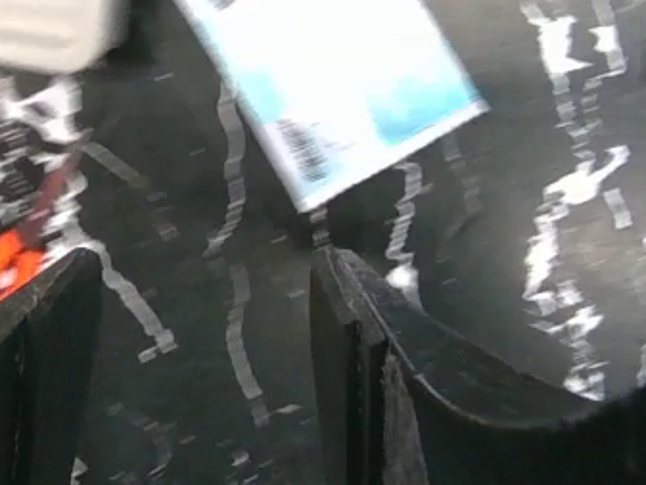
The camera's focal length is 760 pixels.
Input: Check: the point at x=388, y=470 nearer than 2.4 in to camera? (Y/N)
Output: N.
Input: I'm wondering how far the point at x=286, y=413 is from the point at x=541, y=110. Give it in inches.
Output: 4.8 in.
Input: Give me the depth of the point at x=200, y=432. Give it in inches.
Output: 10.1 in.
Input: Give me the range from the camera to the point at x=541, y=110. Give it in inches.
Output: 8.5 in.
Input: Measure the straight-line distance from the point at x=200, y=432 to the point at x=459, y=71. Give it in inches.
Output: 5.6 in.
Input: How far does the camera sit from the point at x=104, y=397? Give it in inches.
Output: 10.1 in.
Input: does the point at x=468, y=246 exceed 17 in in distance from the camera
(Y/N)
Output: N.
